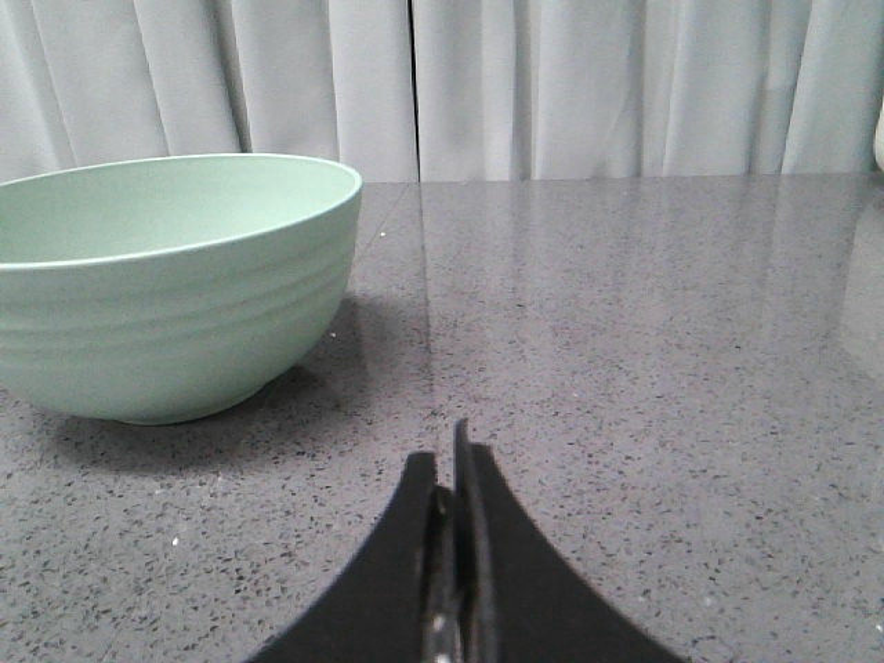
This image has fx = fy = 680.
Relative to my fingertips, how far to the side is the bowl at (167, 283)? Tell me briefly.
Roughly 9.8 centimeters to the left.
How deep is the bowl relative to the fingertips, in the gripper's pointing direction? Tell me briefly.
Around 12.8 centimeters forward.
